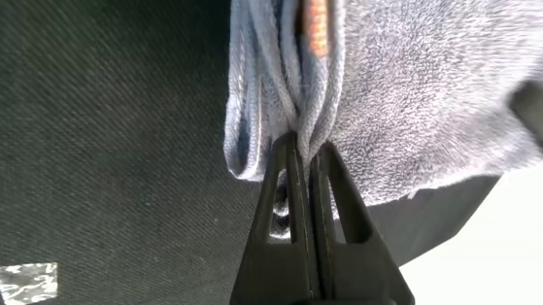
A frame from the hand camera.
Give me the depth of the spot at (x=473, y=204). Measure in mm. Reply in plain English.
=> The z-distance from the camera to the spot at (x=473, y=204) is 519 millimetres.
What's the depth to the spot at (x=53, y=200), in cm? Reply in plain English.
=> The range from the camera to the spot at (x=53, y=200) is 11.9 centimetres.
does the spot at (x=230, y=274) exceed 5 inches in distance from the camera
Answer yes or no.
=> Yes.
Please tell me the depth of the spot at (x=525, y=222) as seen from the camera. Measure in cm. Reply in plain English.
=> The estimated depth of the spot at (x=525, y=222) from the camera is 52.8 centimetres.
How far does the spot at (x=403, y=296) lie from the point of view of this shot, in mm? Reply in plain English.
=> From the lens, the spot at (x=403, y=296) is about 66 millimetres away.
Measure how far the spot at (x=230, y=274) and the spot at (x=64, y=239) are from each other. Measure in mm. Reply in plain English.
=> From the spot at (x=230, y=274) to the spot at (x=64, y=239) it is 115 millimetres.
